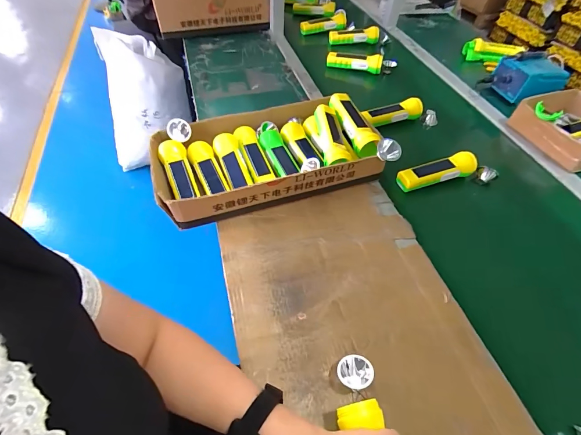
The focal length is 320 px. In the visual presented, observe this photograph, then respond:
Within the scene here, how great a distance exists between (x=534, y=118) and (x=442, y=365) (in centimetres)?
66.3

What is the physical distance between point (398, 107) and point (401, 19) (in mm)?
774

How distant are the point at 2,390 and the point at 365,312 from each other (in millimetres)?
408

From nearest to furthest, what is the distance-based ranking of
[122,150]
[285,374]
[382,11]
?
[285,374], [382,11], [122,150]

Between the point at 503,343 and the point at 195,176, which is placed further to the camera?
the point at 503,343

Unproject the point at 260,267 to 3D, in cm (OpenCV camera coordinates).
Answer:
(-4.9, 8.2, 52.7)

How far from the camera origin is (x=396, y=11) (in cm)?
139.4

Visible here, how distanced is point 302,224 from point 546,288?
70.6 cm

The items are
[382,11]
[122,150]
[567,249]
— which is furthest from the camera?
[122,150]

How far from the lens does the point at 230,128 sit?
66.3 cm

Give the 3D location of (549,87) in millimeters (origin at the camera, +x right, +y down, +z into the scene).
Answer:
(683, -342, 848)

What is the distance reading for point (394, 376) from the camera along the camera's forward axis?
428 mm

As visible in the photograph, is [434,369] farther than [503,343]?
No

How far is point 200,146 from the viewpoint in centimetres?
63.0

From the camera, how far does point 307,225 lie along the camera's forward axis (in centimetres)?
58.6

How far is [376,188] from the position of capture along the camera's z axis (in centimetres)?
65.3

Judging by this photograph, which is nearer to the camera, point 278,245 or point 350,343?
point 350,343

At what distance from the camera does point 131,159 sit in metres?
1.560

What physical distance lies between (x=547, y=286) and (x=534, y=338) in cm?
14.5

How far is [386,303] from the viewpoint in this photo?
1.603ft

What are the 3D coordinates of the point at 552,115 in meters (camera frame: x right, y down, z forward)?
(0.590, -0.229, 0.724)

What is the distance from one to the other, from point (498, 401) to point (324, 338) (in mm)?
229

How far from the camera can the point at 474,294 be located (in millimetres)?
953
